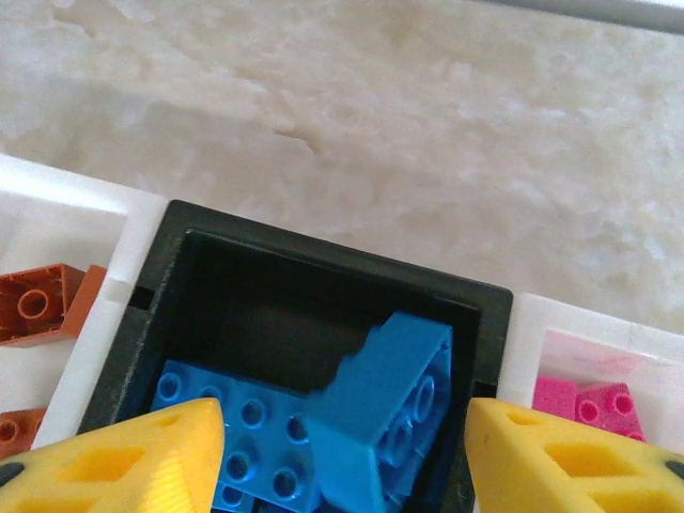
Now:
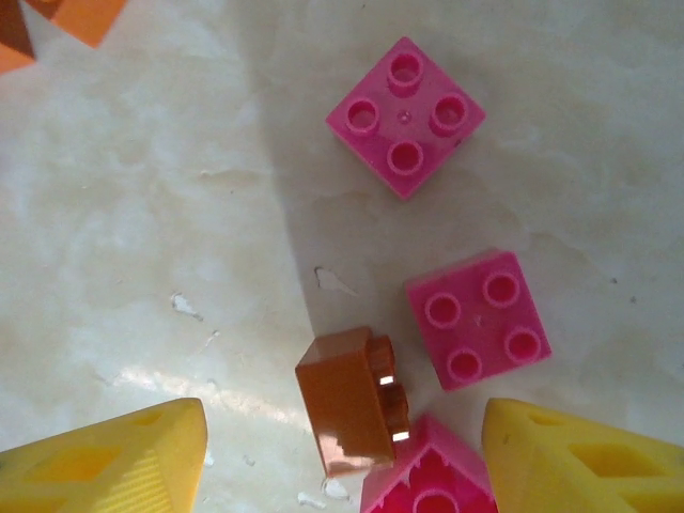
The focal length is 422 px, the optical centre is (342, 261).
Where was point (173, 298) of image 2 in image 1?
out of view
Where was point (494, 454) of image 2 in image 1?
on the gripper
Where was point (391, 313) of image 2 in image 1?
out of view
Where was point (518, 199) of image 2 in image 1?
out of view
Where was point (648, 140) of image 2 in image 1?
out of view
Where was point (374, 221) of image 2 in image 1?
out of view
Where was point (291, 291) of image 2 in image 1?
out of view
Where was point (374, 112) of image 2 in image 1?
out of view
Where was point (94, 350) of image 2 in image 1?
out of view
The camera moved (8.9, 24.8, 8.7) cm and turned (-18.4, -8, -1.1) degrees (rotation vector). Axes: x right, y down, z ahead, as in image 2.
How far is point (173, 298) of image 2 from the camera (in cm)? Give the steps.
In image 1: out of view, so can't triangulate
Depth ≈ 14.6 cm
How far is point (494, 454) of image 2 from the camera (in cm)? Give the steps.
In image 1: it moves with the camera, so can't triangulate
Depth ≈ 8.8 cm
